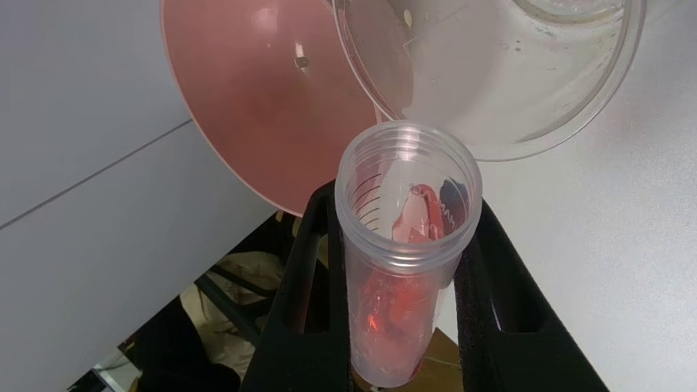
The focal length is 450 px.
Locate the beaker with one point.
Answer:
(508,70)

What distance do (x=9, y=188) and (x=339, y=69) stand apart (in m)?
0.25

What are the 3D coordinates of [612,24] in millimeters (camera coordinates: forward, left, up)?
(184, -110, 71)

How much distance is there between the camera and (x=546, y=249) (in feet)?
0.88

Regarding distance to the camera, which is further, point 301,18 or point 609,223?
point 301,18

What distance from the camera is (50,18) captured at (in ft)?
0.86

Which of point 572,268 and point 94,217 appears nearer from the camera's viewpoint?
point 572,268

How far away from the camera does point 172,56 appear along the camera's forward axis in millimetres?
259

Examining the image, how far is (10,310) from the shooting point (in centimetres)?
40.6

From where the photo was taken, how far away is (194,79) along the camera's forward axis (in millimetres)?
273

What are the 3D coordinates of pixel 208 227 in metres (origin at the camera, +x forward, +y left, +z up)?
(0.657, 0.205, -0.046)

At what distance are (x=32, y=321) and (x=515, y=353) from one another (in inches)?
20.39

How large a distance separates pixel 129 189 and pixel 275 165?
22.4 centimetres

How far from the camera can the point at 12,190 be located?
1.055ft

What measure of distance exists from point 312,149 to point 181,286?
0.53 m

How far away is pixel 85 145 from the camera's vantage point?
0.35m

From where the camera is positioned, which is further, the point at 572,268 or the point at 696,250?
the point at 572,268

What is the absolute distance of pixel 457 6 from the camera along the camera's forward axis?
222 millimetres
